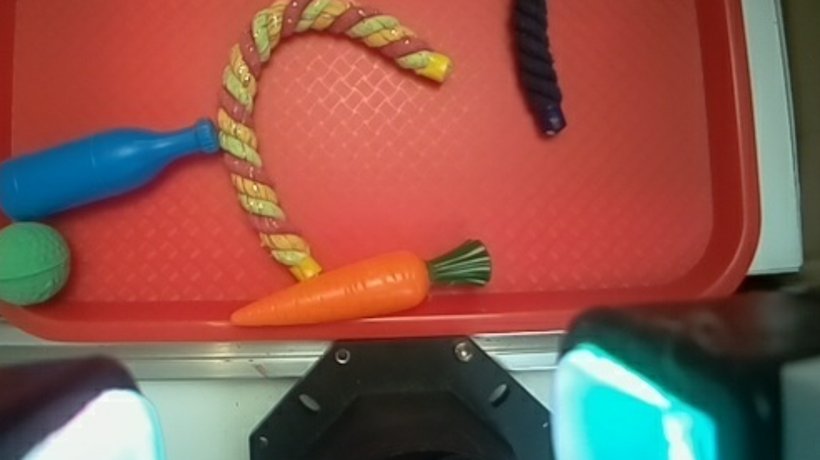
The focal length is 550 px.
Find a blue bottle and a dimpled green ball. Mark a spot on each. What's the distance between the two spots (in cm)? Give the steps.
Blue bottle: pixel (97, 169), depth ≈ 25.6 cm
Dimpled green ball: pixel (27, 264), depth ≈ 24.5 cm
Gap across the image ≈ 5.2 cm
Depth gap = 25.6 − 24.5 = 1.1 cm
Total distance = √(gap across the image² + depth gap²) = √(5.2² + 1.1²) = 5.3 cm
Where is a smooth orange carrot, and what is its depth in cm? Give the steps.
Location: (339, 289)
Edge pixels: (233, 322), (486, 259)
Size in the image = √((486 − 233)² + (322 − 259)²) = 261 px
Physical size ≈ 12.4 cm
Distance from the camera = focal length × physical size ÷ size in the image = 550 × 12.4 ÷ 261 = 26.1 cm
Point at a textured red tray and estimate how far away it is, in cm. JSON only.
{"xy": [607, 204], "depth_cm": 29.0}
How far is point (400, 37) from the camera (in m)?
0.277
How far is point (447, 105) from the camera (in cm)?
29.1
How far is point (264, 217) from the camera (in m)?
0.273
